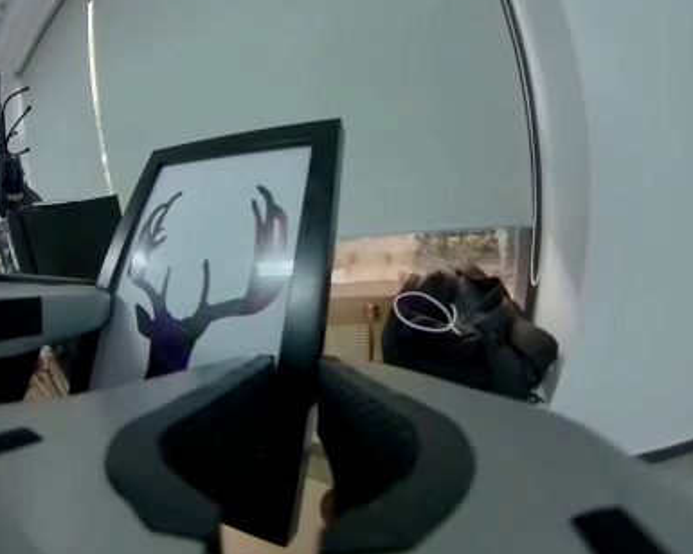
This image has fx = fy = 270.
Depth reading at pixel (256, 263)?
5.1 inches

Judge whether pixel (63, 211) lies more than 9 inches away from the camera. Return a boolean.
true

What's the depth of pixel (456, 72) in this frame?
20.1 inches

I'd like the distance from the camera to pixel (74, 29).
24.1 inches

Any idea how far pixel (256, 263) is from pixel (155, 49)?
45.3 inches

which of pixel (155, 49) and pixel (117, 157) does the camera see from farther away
pixel (117, 157)

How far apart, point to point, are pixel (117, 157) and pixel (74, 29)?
36.7 inches

